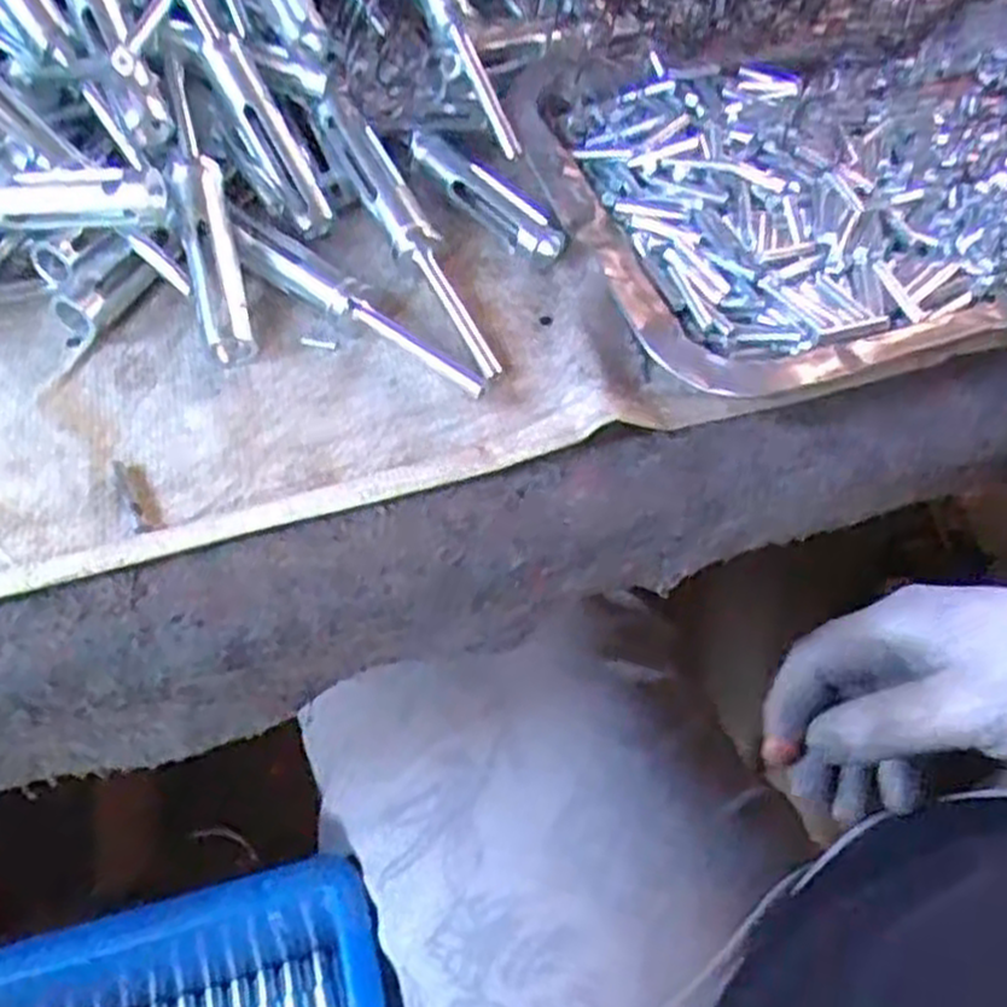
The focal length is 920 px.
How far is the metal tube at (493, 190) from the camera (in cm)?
35.6
